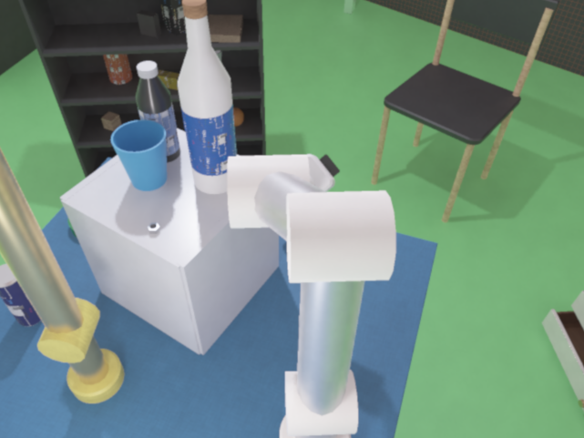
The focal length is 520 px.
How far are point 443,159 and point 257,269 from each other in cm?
187.3

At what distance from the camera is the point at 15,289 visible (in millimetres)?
888

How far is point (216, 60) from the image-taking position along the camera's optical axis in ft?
2.35

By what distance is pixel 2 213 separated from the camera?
55.8 cm

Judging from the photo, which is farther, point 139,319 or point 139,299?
point 139,319

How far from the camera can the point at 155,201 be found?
0.84 meters

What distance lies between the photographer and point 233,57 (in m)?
2.04

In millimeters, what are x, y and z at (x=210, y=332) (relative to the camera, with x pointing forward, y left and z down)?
(921, 146, 206)

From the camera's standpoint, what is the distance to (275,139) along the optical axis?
2716 millimetres

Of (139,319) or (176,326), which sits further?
(139,319)

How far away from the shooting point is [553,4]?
1.93m

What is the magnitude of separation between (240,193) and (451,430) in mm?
1429

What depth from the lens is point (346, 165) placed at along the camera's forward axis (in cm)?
258.3

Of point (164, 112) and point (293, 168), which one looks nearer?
point (293, 168)

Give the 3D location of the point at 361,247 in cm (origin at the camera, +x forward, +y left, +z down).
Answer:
(45.7, -6.1, 2.5)

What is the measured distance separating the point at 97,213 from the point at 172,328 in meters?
0.25

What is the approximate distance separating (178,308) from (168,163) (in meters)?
0.25
